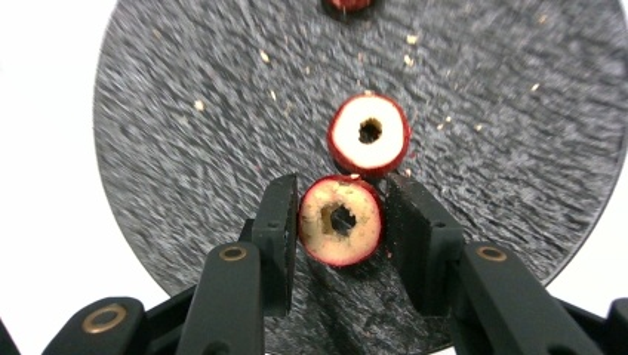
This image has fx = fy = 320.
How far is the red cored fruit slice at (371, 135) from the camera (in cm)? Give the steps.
Actual size: about 2.9 cm
Edge pixels: (334, 117), (405, 153)
Size in the image = sqrt((405 - 334)^2 + (153 - 117)^2) = 80 px
Distance = focal length * actual size / size in the image = 320 * 2.9 / 80 = 11.6 cm
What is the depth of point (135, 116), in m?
0.144
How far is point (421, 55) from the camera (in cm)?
13.1
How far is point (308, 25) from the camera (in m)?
0.141
